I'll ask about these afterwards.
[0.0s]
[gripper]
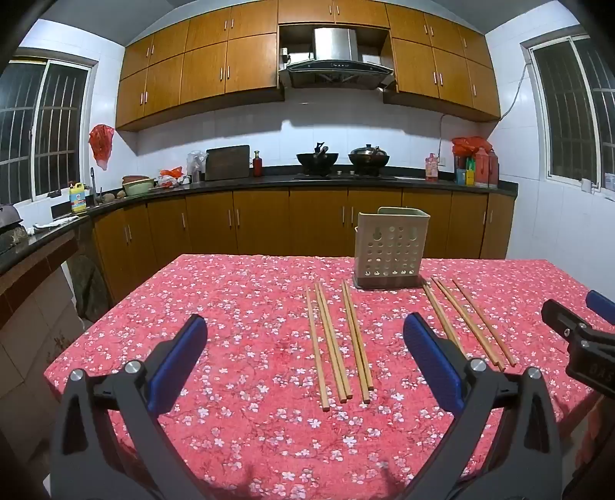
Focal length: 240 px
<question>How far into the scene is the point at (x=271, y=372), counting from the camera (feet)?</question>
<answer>0.8</answer>
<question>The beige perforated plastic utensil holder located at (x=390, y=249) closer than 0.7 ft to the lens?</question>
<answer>no</answer>
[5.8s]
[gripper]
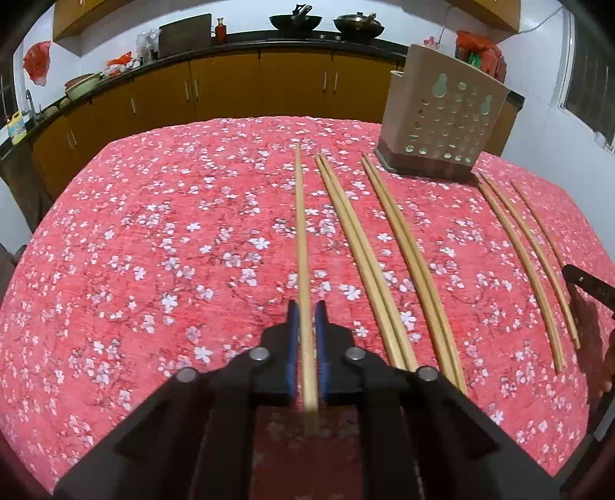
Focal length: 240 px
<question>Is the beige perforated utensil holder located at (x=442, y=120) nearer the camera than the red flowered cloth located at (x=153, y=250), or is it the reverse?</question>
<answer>red flowered cloth</answer>
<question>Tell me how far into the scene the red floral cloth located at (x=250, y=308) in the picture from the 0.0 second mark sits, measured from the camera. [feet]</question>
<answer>1.2</answer>
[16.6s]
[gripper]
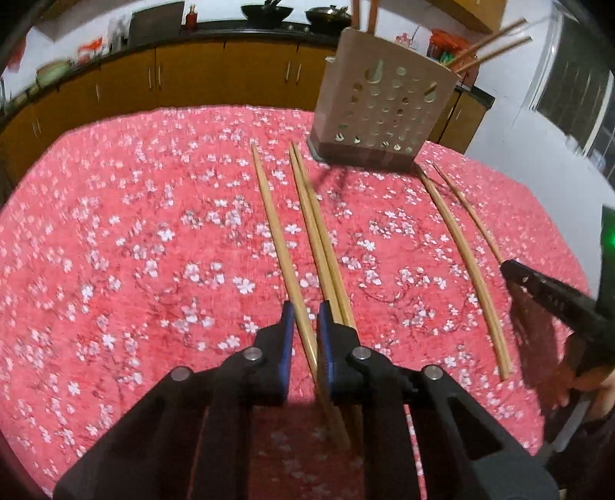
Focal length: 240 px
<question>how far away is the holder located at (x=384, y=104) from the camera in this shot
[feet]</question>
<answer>0.6</answer>
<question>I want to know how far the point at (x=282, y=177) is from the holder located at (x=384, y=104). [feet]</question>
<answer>0.4</answer>
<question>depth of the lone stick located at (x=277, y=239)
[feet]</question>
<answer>0.5</answer>
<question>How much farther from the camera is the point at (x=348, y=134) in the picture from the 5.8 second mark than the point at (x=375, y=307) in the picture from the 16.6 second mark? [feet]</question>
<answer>0.5</answer>
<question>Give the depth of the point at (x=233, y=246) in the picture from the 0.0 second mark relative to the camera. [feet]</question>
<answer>5.4</answer>
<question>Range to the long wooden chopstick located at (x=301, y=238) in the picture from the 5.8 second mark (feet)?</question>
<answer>0.5</answer>
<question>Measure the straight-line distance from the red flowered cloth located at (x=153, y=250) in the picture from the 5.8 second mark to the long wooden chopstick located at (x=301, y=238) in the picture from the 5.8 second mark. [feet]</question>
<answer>0.4</answer>
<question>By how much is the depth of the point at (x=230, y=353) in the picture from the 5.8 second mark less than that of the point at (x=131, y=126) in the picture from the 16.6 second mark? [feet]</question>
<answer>0.4</answer>
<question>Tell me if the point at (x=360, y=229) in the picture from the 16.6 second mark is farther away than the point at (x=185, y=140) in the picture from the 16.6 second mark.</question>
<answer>no</answer>
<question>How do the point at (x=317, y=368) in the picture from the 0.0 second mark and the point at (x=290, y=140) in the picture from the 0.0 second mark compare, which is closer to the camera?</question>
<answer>point at (x=317, y=368) in the picture from the 0.0 second mark</answer>
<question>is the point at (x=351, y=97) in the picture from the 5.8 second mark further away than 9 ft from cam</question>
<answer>no</answer>
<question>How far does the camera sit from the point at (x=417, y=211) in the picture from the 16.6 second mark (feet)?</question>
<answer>0.7</answer>
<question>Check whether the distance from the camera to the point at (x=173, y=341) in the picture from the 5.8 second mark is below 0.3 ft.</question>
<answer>no</answer>
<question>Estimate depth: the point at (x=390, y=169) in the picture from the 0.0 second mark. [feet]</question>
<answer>6.4</answer>
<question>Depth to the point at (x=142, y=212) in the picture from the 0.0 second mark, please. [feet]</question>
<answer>4.9</answer>
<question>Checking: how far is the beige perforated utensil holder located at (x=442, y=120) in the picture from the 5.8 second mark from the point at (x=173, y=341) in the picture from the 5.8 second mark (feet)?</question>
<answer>1.0</answer>
